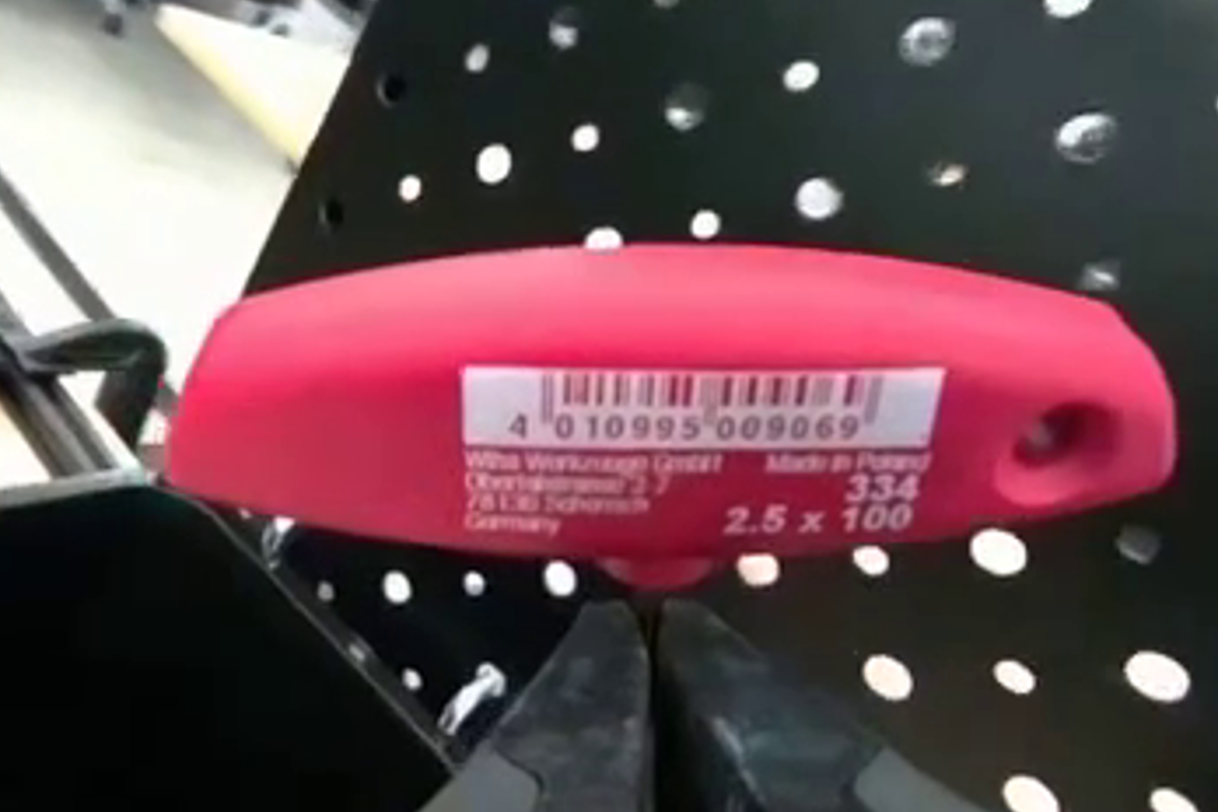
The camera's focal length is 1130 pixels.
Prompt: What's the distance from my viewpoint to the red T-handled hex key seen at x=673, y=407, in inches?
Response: Roughly 3.3 inches.

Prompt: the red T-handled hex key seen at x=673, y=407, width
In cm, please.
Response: Maybe 2.7 centimeters.

